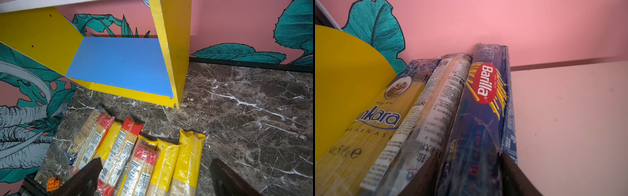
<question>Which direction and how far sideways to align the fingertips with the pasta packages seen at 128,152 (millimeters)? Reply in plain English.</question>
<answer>The left/right gap between the gripper fingers and the pasta packages seen at 128,152 measures 107 mm to the left.</answer>
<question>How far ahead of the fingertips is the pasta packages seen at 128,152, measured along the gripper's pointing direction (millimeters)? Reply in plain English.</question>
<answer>Ignoring sideways offset, the pasta packages seen at 128,152 are ahead of the fingertips along the gripper's axis by 241 mm.</answer>
